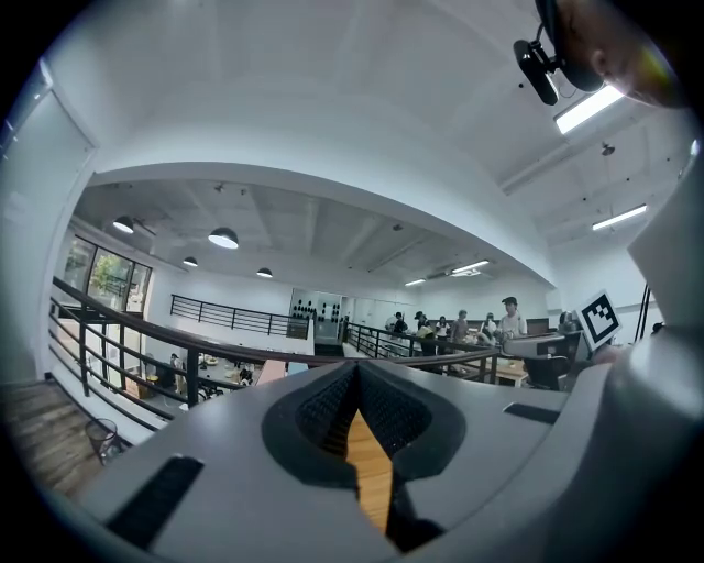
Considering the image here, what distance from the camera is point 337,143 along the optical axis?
1137mm

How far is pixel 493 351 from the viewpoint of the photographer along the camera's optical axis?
134.8 cm

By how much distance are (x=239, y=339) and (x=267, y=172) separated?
638.7 cm

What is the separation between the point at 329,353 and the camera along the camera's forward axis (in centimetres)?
576.0

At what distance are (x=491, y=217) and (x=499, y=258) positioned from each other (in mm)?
562

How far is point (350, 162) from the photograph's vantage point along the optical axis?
112.4cm

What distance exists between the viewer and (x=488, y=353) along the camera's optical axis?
130.8 cm

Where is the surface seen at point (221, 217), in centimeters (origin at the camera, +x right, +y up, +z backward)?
(-364.1, 174.2, -375.0)

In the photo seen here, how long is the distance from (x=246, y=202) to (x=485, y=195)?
4600 mm

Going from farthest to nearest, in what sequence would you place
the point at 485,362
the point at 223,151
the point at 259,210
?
the point at 259,210
the point at 485,362
the point at 223,151

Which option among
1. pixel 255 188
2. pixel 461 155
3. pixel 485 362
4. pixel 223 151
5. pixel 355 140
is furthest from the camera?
pixel 255 188

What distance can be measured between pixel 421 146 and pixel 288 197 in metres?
2.805

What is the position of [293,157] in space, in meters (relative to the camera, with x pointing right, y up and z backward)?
(-0.425, 0.868, -0.987)

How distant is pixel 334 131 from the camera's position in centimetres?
116.6

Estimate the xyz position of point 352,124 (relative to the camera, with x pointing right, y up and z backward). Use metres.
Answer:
(-0.005, 1.490, -1.252)

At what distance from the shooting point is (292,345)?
5.817 m

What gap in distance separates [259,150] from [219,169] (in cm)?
32.5

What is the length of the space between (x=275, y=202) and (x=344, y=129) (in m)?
2.837

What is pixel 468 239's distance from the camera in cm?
148.9

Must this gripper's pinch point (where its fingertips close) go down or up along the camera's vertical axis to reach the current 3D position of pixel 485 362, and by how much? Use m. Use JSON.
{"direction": "down", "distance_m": 0.862}

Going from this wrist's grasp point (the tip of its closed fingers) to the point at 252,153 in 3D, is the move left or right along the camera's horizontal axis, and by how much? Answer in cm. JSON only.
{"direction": "left", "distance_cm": 72.1}

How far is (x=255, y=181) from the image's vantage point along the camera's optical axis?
103.7 centimetres

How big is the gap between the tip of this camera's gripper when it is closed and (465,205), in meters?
2.020

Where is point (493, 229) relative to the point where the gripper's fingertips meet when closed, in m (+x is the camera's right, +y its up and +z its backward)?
(1.671, 0.661, -1.492)

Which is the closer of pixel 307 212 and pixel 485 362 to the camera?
pixel 485 362

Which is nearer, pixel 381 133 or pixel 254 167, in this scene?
pixel 254 167

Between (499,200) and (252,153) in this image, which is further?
(499,200)
